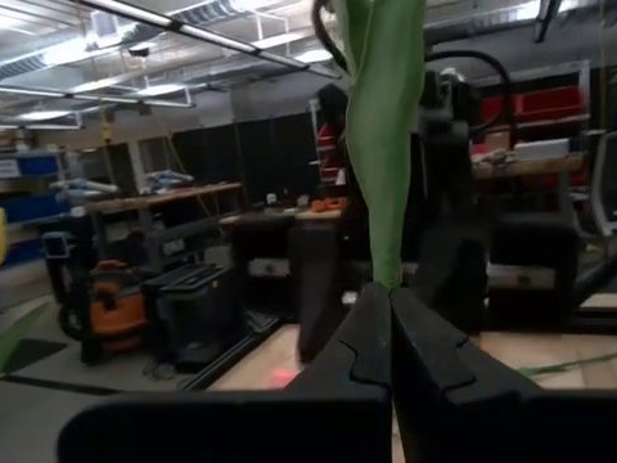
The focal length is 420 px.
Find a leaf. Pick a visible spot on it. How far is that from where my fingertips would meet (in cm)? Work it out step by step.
Where the fingertips would meet: pixel (397, 308), depth ≈ 11.0 cm
Leaf: pixel (388, 85), depth ≈ 10.4 cm
Forward = object depth - fingertip depth = 10.4 - 11.0 = -0.6 cm
Right of the fingertips ≈ -0.3 cm
Down from the fingertips ≈ -5.7 cm
Distance = sqrt(forward^2 + right^2 + down^2) = sqrt((-0.6)^2 + (-0.3)^2 + (-5.7)^2) = 5.7 cm
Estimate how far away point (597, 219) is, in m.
2.866
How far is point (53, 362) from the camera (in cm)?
283.5
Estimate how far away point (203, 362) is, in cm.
245.9
